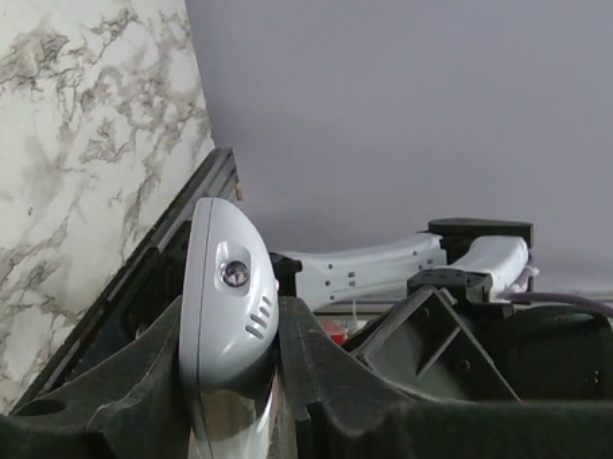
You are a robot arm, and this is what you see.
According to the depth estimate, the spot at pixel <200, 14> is 71 cm from the camera.
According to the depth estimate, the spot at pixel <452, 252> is 60 cm from the camera.
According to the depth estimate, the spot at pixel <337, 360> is 10 cm from the camera.
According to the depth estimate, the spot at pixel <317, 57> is 73 cm from the camera.
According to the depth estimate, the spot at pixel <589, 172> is 77 cm from the camera.
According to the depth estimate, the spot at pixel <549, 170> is 78 cm from the camera.
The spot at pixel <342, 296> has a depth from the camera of 57 cm.
